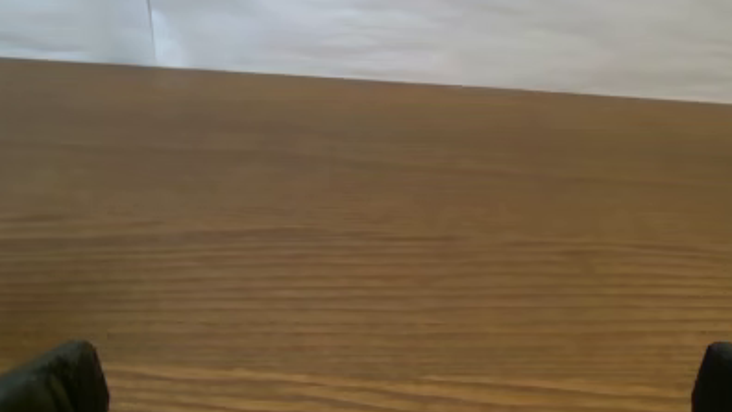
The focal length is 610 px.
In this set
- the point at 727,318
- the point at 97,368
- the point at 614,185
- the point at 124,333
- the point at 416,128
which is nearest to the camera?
the point at 97,368

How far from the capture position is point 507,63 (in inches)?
24.30

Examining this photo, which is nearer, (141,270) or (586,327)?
(586,327)

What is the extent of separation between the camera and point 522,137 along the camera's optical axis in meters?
0.548

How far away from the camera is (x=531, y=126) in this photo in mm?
566

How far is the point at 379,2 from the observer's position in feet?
1.925

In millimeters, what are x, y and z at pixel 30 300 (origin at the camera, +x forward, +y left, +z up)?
(355, 190, -53)

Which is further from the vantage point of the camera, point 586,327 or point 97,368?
point 586,327

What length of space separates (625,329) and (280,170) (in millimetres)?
275

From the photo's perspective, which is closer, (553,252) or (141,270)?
(141,270)

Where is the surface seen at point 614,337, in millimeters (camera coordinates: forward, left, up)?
(349, -146, -77)

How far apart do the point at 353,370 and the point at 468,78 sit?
1.293ft

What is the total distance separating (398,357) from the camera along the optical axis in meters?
0.332

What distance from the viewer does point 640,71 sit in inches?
24.23

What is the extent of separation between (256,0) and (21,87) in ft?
0.766

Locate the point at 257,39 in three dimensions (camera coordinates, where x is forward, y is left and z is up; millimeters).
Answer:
(614, 108, 169)

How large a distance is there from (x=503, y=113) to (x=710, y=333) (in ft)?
0.966

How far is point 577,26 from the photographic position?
1.939 ft

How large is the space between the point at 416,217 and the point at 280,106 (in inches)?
8.14

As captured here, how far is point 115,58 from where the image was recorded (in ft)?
2.073

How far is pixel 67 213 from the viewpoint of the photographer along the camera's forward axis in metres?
0.423

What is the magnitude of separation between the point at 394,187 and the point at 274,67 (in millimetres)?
237

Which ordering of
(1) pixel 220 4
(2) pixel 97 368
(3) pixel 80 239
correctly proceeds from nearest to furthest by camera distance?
1. (2) pixel 97 368
2. (3) pixel 80 239
3. (1) pixel 220 4
